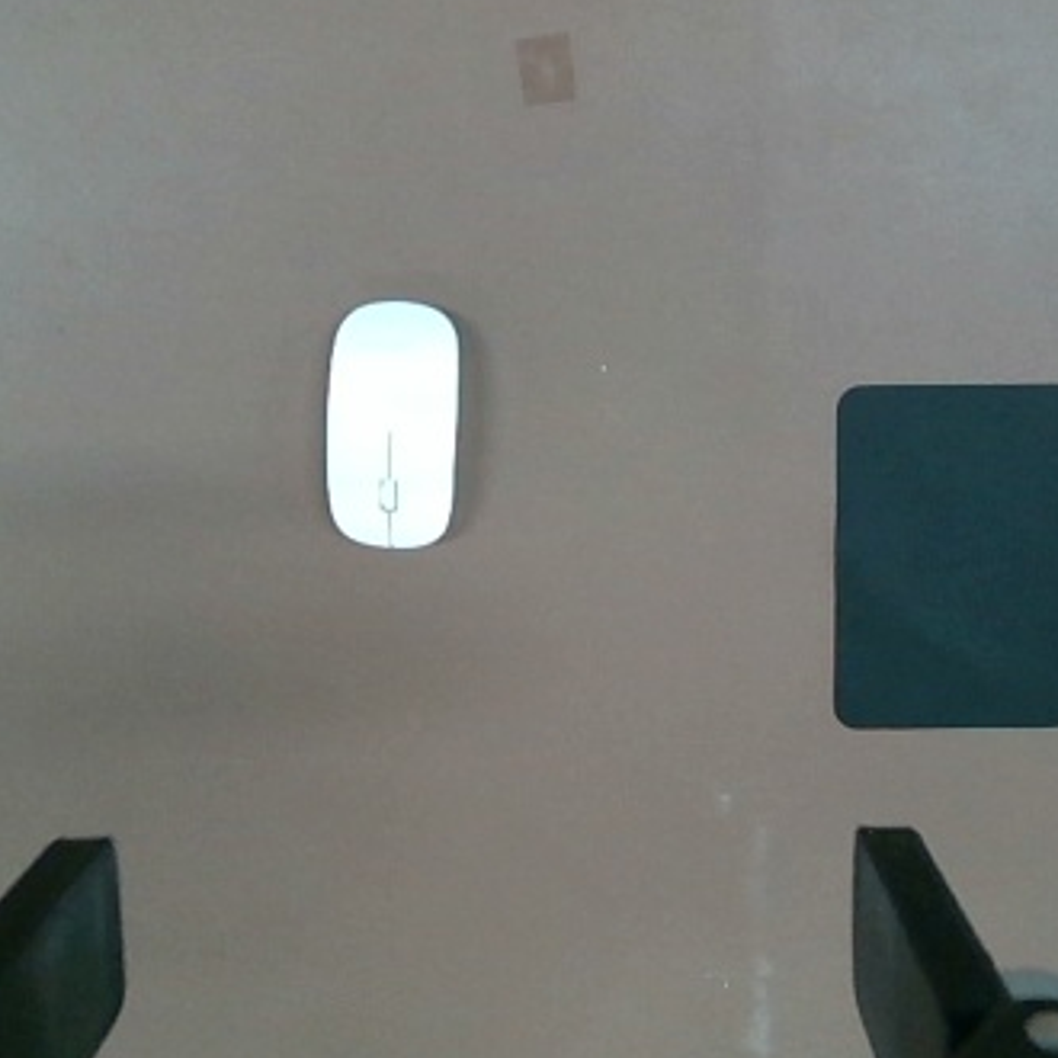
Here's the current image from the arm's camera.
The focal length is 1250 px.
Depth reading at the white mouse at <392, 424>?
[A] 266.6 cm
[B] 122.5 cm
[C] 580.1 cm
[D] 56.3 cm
D
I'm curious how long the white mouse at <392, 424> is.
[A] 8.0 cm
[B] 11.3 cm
B
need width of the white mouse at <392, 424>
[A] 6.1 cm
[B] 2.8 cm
A
